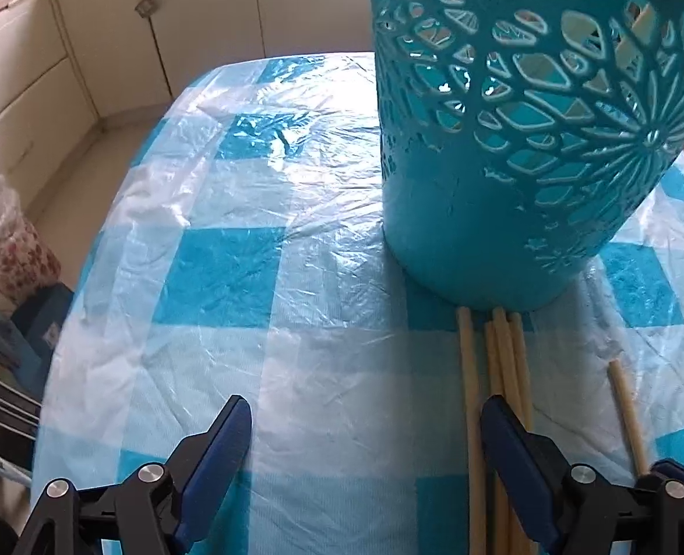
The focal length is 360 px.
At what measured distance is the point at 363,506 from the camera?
0.10m

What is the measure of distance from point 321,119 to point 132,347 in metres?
0.18

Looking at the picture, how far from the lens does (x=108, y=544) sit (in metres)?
0.08

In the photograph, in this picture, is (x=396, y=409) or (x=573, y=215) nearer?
(x=573, y=215)

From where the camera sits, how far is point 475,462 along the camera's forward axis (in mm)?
103

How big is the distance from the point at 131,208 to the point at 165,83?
3.816 ft

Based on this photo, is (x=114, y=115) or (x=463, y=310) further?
(x=114, y=115)

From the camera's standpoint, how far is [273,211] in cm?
17.6

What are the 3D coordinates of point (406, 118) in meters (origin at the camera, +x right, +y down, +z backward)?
(0.018, -0.047, -0.096)

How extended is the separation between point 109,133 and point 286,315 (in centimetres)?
147.2

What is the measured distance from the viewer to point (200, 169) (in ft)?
0.65

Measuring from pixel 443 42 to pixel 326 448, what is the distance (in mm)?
123

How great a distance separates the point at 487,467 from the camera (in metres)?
0.10

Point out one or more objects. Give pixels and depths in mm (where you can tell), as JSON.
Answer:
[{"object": "teal cut-out basket", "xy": [541, 131], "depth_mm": 67}, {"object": "table", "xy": [227, 289], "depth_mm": 150}, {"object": "single chopstick", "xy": [626, 411], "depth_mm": 106}, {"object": "plastic bag", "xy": [11, 253]}]

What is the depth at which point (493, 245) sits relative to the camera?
106mm

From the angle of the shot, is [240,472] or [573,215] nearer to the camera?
[573,215]

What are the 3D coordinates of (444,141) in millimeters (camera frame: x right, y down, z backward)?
(27, -37, -89)

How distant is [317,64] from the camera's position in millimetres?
287
